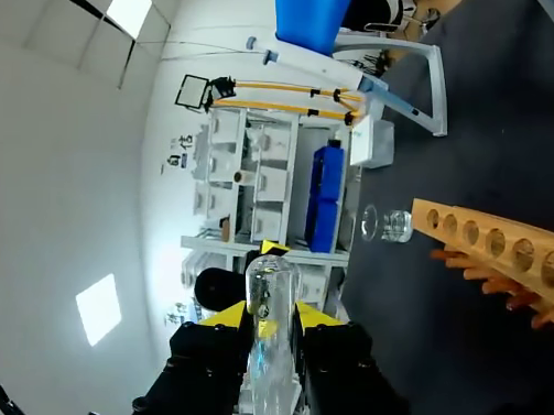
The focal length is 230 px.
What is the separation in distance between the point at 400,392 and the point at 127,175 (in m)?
2.699

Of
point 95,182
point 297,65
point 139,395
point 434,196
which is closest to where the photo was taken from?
point 297,65

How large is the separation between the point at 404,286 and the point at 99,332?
2566mm

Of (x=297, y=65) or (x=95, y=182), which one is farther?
(x=95, y=182)

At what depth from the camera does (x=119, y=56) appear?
1.497 metres

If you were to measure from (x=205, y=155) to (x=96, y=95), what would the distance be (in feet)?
4.310

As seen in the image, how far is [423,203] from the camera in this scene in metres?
0.221

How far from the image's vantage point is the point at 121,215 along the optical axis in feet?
6.892

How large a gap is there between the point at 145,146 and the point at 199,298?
2.606 meters

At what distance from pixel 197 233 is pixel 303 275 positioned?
127.2cm

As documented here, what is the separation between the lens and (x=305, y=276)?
1816 millimetres

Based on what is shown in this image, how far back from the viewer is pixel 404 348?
302mm

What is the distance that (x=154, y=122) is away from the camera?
2294mm

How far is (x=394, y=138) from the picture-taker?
18.07 inches

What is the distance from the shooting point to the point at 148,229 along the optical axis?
2458mm

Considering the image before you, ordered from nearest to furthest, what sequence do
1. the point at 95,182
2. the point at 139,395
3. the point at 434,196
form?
the point at 434,196 < the point at 95,182 < the point at 139,395

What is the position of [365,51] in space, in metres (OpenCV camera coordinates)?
(1.010, -1.803, 2.084)

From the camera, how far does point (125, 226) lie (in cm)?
217.1

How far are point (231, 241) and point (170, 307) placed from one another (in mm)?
1591

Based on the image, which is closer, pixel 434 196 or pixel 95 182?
pixel 434 196

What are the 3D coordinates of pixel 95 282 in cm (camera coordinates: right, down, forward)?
(-175.5, 69.8, 164.9)

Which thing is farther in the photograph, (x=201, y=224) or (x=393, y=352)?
(x=201, y=224)

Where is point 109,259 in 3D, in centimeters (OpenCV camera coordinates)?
(-172.7, 51.2, 190.2)
